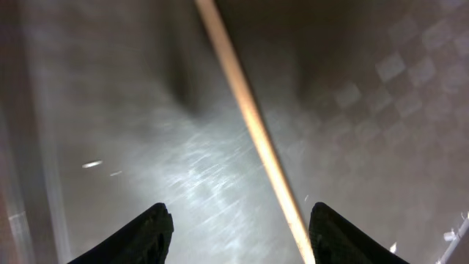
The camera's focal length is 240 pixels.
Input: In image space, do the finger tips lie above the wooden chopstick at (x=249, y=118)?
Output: no
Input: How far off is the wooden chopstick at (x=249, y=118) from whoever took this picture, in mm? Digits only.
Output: 130
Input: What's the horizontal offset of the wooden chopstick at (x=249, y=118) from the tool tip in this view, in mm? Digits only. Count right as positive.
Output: 8
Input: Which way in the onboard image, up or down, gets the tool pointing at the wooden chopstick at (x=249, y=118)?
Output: up
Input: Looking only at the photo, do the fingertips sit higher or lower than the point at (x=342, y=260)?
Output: higher
